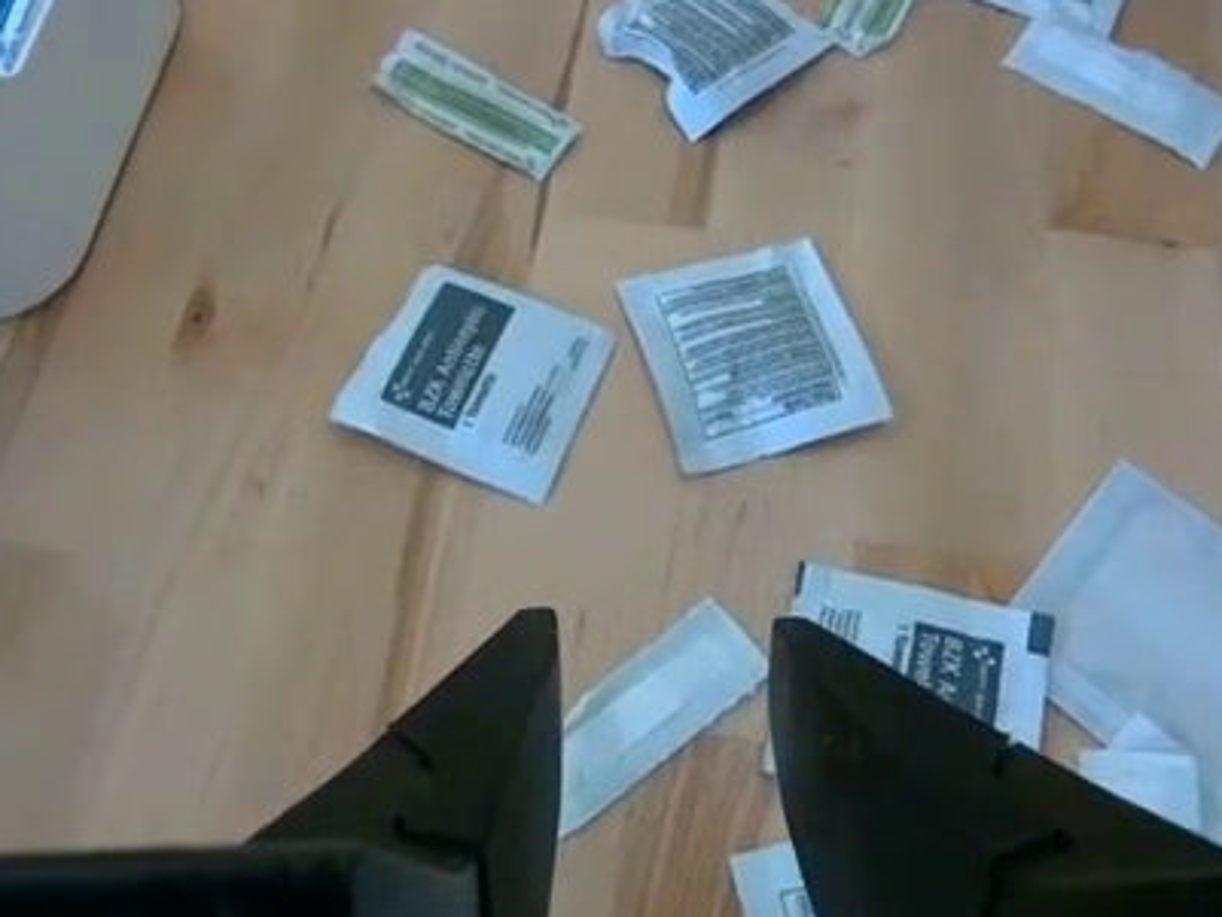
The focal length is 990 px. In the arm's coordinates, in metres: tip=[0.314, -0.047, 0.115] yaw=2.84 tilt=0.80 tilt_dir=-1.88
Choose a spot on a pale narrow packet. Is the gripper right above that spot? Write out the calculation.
Pale narrow packet: at (650, 708)
Spot straight below the gripper: (632, 798)
Error right in the image ~ 0.004 m
Error up in the image ~ 0.019 m
Image right, in the arm's axes = (cos(yaw), sin(yaw)) = (cos(2.84), sin(2.84)) = (-0.955, 0.297)
Image up, in the arm's axes = (-sin(yaw), cos(yaw)) = (-0.297, -0.955)
Move = error right * image right + error up * image up = 0.004 * (-0.955, 0.297) + 0.019 * (-0.297, -0.955) = (-0.009, -0.017) m
New position = tip + move = (0.314, -0.047) + (-0.009, -0.017) = (0.305, -0.064) m
Distance to move = sqrt((-0.009)**2 + (-0.017)**2) = 0.019 m
Lined up (within 0.02 m)? 0.019 < 0.02, so yes
